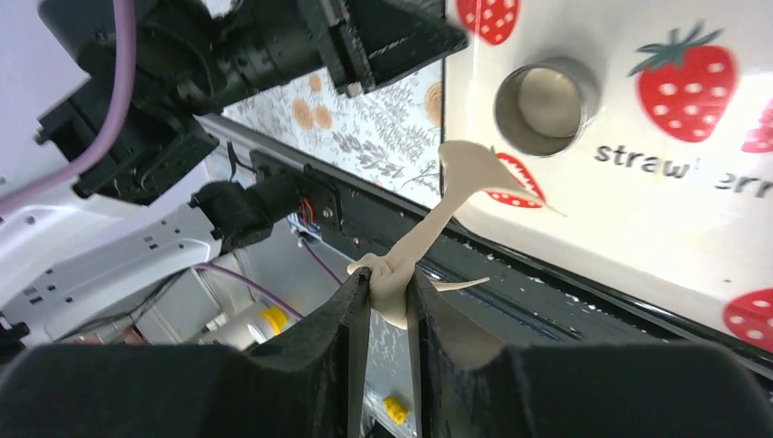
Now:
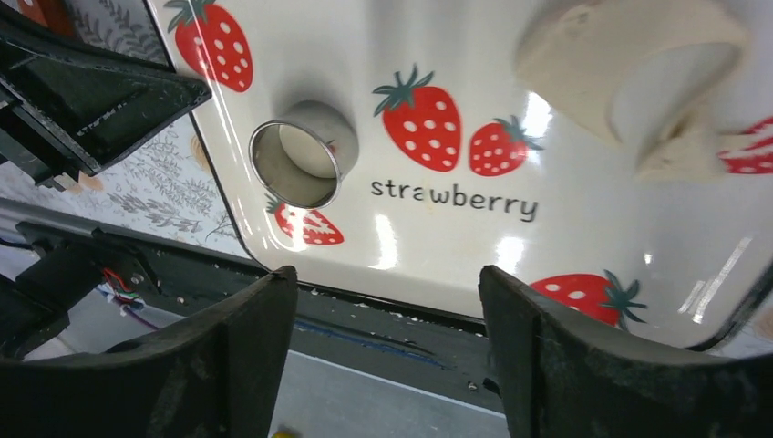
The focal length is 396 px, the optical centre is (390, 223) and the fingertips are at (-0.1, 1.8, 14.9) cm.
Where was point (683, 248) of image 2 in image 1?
out of view
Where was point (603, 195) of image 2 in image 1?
out of view
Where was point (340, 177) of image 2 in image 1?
[575, 137]
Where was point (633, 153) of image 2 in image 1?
out of view
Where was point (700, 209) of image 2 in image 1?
out of view
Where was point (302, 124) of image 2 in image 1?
[565, 72]
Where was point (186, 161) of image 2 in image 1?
[416, 108]
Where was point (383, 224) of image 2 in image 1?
[594, 194]
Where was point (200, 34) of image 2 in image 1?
out of view
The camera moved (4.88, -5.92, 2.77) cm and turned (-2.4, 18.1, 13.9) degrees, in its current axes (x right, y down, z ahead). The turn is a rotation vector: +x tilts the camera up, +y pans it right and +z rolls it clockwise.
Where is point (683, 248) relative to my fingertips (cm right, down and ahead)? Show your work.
Same point in image 1: out of view, so can't triangulate
Depth ≈ 22.4 cm
Right of the camera ≈ 16.8 cm
Down from the camera ≈ 1.4 cm
From the fingertips = (right, down, depth) - fingertips = (16.8, 1.4, 22.4) - (-0.1, 1.8, 14.9) = (16.9, -0.4, 7.5) cm
If I closed now, would that point be between the fingertips? no
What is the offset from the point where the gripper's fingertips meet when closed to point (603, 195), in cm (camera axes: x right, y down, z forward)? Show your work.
Same point in image 1: out of view, so can't triangulate
Depth ≈ 22.1 cm
Right of the camera = (x - centre x) * depth / focal length = (603 - 390) * 22.1 / 396 = 11.9 cm
Down from the camera = (y - centre y) * depth / focal length = (195 - 223) * 22.1 / 396 = -1.6 cm
From the fingertips = (right, down, depth) - fingertips = (11.9, -1.6, 22.1) - (-0.1, 1.8, 14.9) = (12.0, -3.4, 7.2) cm
If I closed now, would that point be between the fingertips? no
